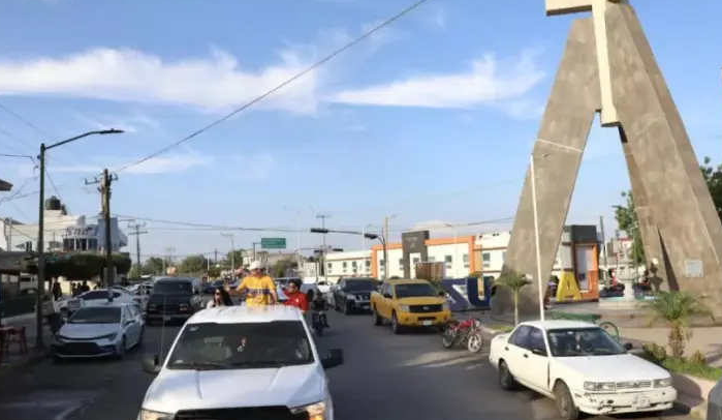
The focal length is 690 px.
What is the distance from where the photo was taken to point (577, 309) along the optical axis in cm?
2984

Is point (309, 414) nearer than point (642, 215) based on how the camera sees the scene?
Yes

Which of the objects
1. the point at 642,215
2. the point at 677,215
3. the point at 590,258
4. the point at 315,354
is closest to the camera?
the point at 315,354

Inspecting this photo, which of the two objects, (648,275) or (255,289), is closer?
(255,289)

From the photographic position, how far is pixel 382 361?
55.9 feet

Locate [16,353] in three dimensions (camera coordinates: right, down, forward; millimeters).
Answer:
(-9816, 4071, 19931)

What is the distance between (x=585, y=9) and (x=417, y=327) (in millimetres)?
13949

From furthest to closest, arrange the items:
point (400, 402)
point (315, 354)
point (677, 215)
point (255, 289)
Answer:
point (677, 215) → point (255, 289) → point (400, 402) → point (315, 354)

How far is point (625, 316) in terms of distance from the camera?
2577 centimetres

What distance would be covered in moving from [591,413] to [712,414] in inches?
133

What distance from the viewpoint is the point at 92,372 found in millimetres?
16180

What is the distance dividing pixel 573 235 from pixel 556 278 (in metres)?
11.6

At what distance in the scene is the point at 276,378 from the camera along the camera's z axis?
6846mm

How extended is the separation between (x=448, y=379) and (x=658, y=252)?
20831 mm

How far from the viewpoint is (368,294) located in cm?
3469

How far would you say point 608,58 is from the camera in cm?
2575

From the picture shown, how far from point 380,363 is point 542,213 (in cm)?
1251

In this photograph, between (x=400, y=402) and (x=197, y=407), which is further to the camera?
(x=400, y=402)

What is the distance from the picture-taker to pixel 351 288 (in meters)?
36.6

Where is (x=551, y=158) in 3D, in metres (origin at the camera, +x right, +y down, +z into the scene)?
(7.51, -2.02, 26.80)

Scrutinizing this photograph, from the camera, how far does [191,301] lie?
28.9 meters

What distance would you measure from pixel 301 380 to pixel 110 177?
1770 inches

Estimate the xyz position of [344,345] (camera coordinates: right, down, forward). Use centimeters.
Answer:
(-50, 410, 2097)
